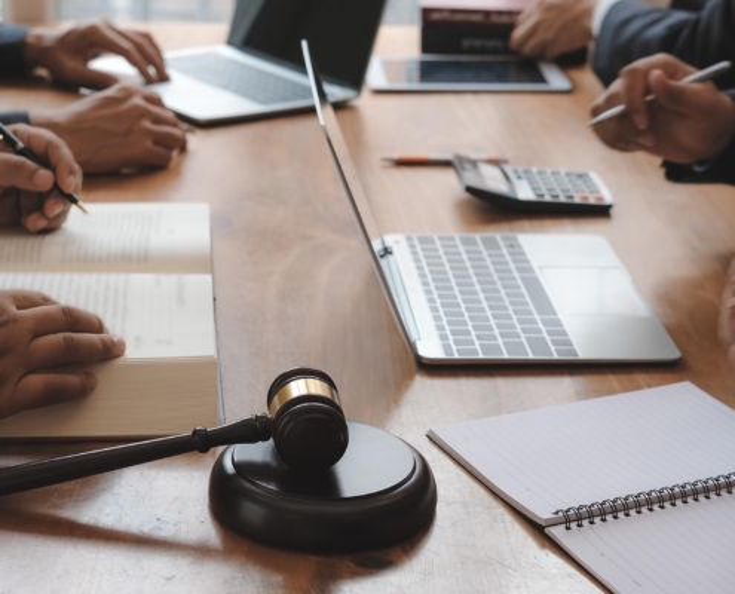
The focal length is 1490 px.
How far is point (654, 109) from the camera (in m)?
1.208
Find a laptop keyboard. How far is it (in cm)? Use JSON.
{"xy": [487, 299], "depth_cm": 99.1}
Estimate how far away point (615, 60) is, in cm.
141.3
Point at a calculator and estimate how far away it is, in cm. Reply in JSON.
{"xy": [533, 187], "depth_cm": 116.0}
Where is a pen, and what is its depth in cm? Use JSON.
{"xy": [435, 159], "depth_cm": 124.4}
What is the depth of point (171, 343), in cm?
88.6
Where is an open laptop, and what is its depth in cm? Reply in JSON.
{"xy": [501, 285], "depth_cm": 100.8}
